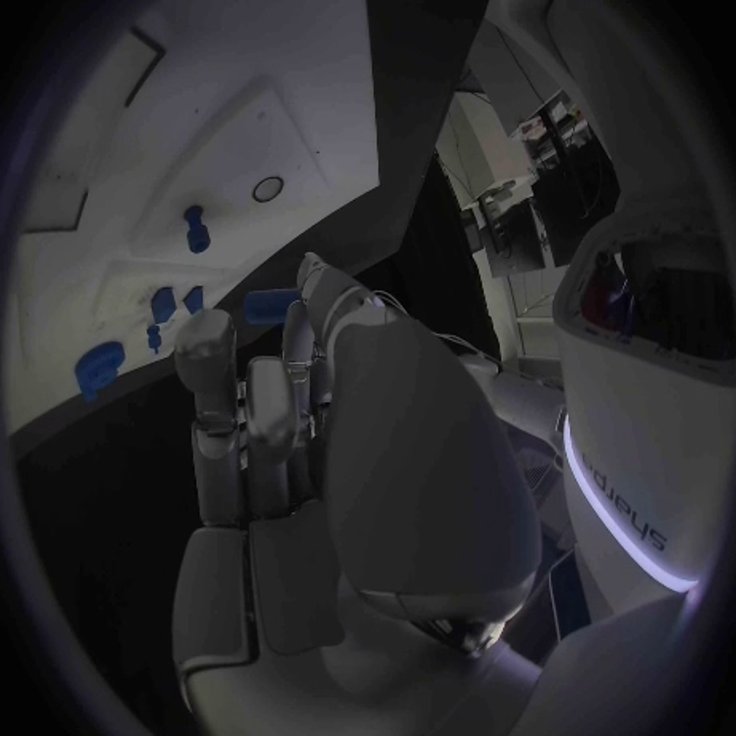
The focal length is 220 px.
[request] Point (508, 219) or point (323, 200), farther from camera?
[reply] Point (508, 219)
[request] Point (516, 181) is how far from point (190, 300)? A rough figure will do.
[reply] 177 cm
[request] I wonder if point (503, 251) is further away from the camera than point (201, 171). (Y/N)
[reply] Y
